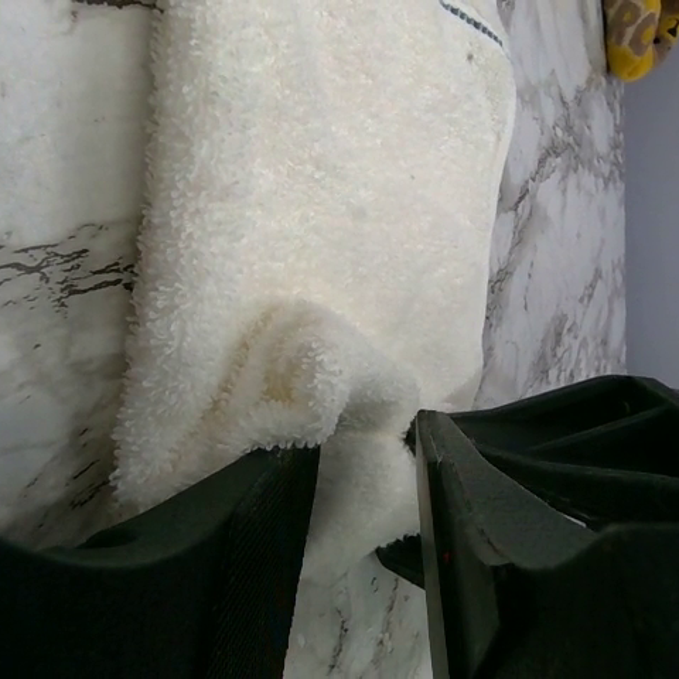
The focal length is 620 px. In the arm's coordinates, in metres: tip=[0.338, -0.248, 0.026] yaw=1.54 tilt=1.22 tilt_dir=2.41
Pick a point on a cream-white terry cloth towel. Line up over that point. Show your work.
Cream-white terry cloth towel: pixel (334, 102)
Where the gripper would land: (356, 422)
Offset right in the picture ≈ 0.000 m
Offset up in the picture ≈ 0.077 m
Picture right, in the arm's axes = (cos(yaw), sin(yaw)) = (cos(1.54), sin(1.54)) = (0.031, 1.000)
Picture up, in the arm's axes = (-sin(yaw), cos(yaw)) = (-1.000, 0.031)
Move = offset right · picture right + offset up · picture up = 0.000 · (0.031, 1.000) + 0.077 · (-1.000, 0.031) = (-0.077, 0.002) m
Goal = tip + move = (0.338, -0.248) + (-0.077, 0.002) = (0.261, -0.246) m
Distance to move = √((-0.077)² + 0.002²) = 0.077 m
Lined up to begin with (within 0.02 m)? 0.077 ≥ 0.02, so no
